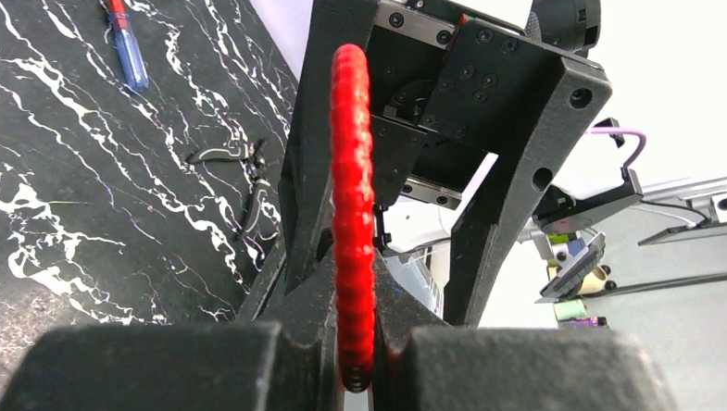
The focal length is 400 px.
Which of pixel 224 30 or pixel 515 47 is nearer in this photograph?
pixel 515 47

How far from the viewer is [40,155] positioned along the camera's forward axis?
0.33 meters

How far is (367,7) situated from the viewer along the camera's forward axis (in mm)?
140

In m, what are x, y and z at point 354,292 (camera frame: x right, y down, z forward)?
(-0.002, 0.017, 0.076)

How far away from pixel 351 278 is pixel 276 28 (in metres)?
0.73

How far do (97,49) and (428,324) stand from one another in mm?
465

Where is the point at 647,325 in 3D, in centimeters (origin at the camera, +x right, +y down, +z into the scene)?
(194.6, 82.1, 272.3)

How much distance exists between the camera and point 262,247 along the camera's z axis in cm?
55.2

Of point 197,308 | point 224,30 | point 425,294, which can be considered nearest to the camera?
point 197,308

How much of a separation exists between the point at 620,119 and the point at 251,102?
63.8 centimetres

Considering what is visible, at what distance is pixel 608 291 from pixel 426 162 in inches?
128.78

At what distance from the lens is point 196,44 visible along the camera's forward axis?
52.9 cm

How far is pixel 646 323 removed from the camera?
2730 mm

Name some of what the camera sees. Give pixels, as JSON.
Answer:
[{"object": "red cable", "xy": [353, 210]}]

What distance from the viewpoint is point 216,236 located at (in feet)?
1.58

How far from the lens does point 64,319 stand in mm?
319

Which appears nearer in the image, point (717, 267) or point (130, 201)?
point (130, 201)

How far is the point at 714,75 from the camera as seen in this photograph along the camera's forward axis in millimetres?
629
